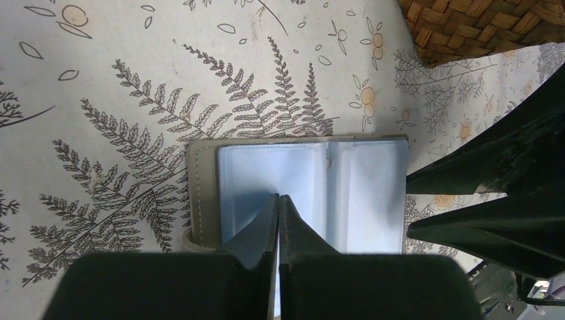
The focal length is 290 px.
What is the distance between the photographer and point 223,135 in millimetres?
138

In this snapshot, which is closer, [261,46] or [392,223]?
[261,46]

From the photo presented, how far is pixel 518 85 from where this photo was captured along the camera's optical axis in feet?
1.011

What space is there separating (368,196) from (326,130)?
0.052m

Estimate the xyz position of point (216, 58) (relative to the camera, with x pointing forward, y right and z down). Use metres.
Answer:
(0.132, -0.031, -0.048)

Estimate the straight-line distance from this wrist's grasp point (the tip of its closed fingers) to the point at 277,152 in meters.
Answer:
0.024

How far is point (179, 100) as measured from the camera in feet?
0.413

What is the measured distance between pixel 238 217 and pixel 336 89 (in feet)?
0.308

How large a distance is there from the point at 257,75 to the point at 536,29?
15.1cm

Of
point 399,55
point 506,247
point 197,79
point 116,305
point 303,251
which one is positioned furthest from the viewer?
point 399,55

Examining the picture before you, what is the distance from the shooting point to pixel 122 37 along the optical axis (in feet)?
0.366

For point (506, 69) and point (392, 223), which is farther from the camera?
point (506, 69)

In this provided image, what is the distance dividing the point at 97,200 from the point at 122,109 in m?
0.038

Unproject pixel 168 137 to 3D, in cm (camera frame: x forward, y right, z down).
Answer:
(12.5, -5.1, -1.1)

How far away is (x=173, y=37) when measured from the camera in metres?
0.121

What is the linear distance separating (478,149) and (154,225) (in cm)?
18.9

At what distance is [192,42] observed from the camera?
0.126m

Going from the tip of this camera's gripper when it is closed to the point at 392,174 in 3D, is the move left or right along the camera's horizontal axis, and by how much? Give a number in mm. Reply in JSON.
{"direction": "right", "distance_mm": 76}

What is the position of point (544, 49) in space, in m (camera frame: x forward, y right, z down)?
(0.332, 0.304, -0.133)

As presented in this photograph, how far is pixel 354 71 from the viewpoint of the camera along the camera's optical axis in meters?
0.178

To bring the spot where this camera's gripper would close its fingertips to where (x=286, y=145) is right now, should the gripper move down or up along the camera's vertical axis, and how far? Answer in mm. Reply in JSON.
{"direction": "up", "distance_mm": 28}

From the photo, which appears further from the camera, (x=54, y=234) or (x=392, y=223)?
(x=392, y=223)

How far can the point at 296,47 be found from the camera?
0.506ft

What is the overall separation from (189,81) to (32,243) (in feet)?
0.284

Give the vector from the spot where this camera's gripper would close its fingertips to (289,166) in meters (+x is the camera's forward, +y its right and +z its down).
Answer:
(0.006, 0.005, -0.017)

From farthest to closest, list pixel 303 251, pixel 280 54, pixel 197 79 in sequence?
1. pixel 280 54
2. pixel 197 79
3. pixel 303 251

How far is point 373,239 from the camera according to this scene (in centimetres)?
19.3
